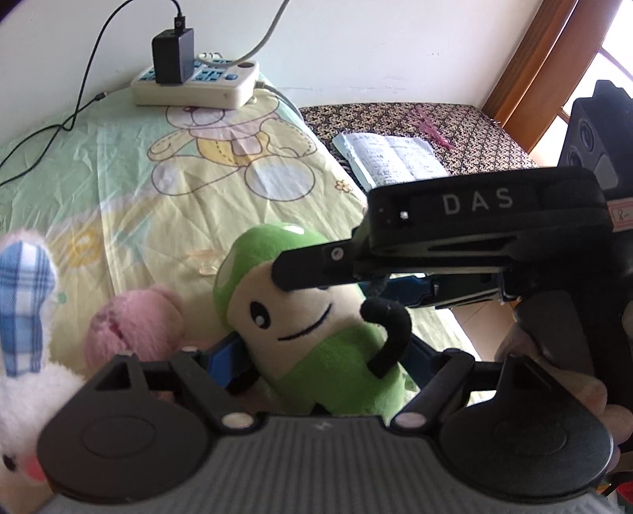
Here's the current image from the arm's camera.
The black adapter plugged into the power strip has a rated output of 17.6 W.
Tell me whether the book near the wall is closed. No, it's open.
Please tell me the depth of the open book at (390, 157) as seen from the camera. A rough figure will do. approx. 20 inches
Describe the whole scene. A black gripper reaches over a surface covered with a pale cartoon-print sheet, where a green plush toy with a smiling face sits among other soft toys. Behind them are a white power strip with a black adapter plugged in and an open book on a dark patterned cloth. A pale wall and a wooden-framed window or door are in the background.
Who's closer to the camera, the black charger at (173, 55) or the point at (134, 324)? the point at (134, 324)
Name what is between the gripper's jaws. A green plush toy with a smiling face
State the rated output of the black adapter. The black adapter's rated output is 17.6 W.
